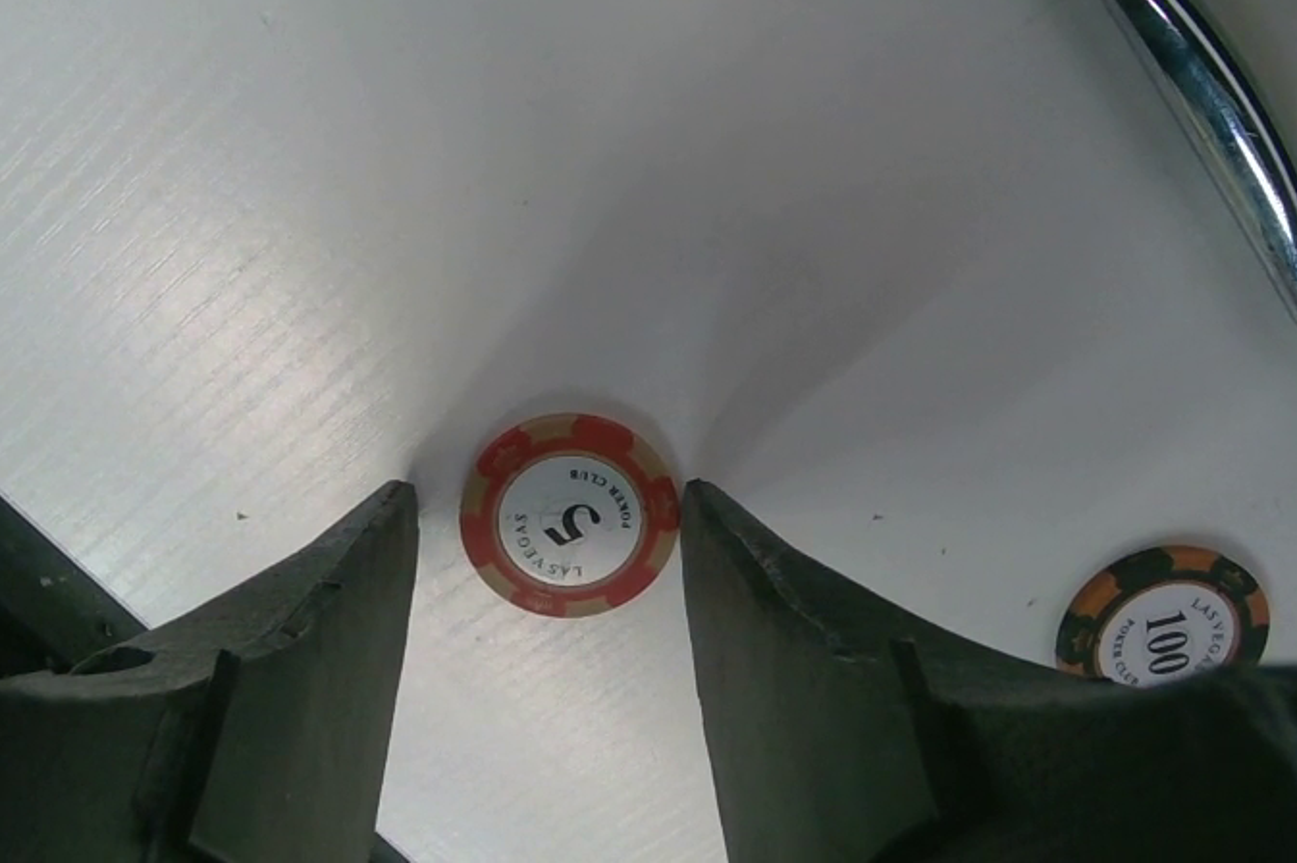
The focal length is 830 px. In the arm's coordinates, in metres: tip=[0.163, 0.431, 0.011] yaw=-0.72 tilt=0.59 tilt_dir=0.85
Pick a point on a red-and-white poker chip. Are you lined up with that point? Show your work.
Red-and-white poker chip: pixel (571, 507)
Going straight down, the gripper lands at: (549, 488)
Gap right in the image: about 0.003 m
Gap up in the image: about -0.004 m
Image right, in the arm's axes = (cos(yaw), sin(yaw)) = (cos(-0.72), sin(-0.72)) = (0.752, -0.659)
Image up, in the arm's axes = (-sin(yaw), cos(yaw)) = (0.659, 0.752)
Move = gap right * image right + gap up * image up = 0.003 * (0.752, -0.659) + (-0.004) * (0.659, 0.752) = (0.000, -0.005) m
Target = tip + move = (0.163, 0.431) + (0.000, -0.005) = (0.163, 0.426) m
Length of the move = sqrt(0.000^2 + (-0.005)^2) = 0.005 m
Lined up (within 0.02 m)? 0.005 < 0.02, so yes
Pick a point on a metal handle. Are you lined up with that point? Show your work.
Metal handle: pixel (1207, 87)
Going straight down, the gripper lands at: (549, 488)
Gap right in the image: about 0.102 m
Gap up in the image: about 0.069 m
Image right, in the arm's axes = (cos(yaw), sin(yaw)) = (cos(-0.72), sin(-0.72)) = (0.752, -0.659)
Image up, in the arm's axes = (-sin(yaw), cos(yaw)) = (0.659, 0.752)
Move = gap right * image right + gap up * image up = 0.102 * (0.752, -0.659) + 0.069 * (0.659, 0.752) = (0.122, -0.015) m
Target = tip + move = (0.163, 0.431) + (0.122, -0.015) = (0.285, 0.416) m
Length of the move = sqrt(0.122^2 + (-0.015)^2) = 0.123 m
Lined up (within 0.02 m)? 0.123 >= 0.02, so no
